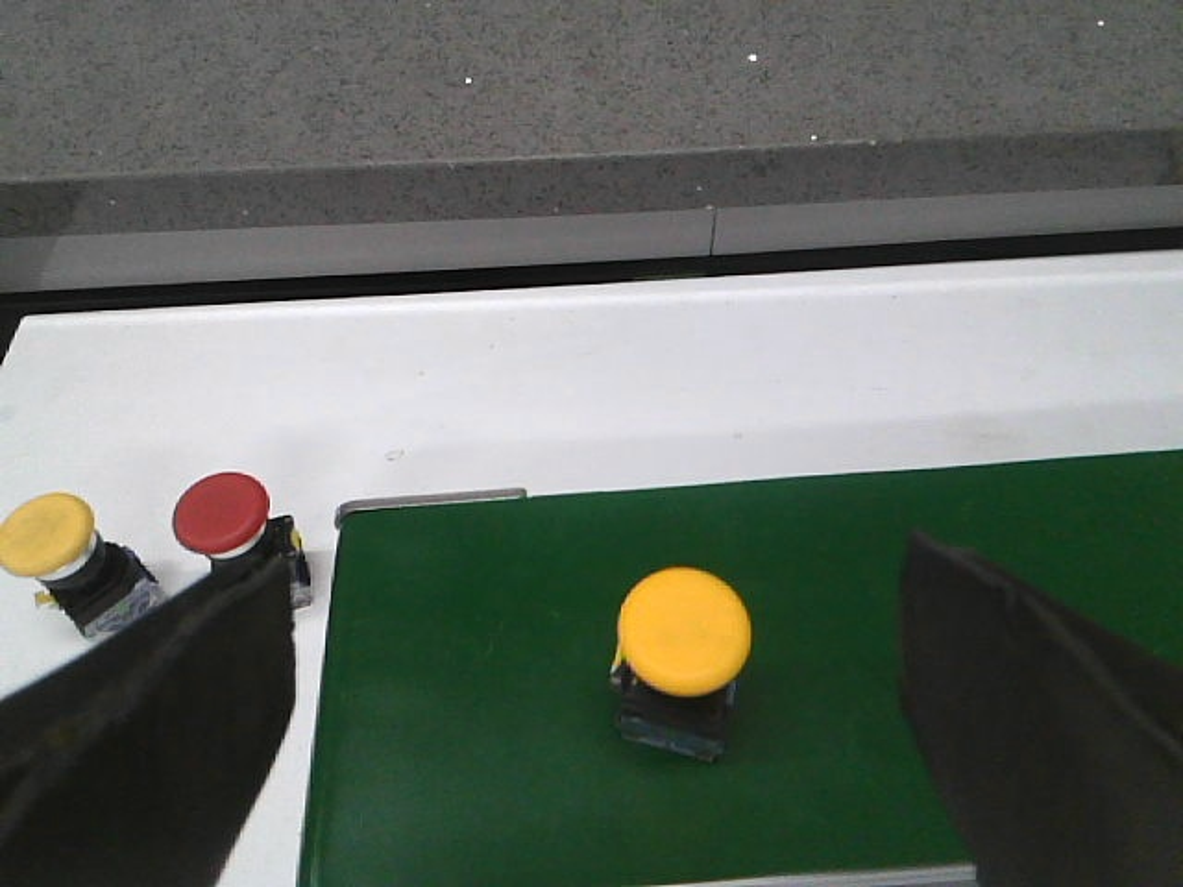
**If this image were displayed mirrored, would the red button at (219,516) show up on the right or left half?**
right

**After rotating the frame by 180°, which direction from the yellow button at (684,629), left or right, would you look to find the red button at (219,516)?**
right

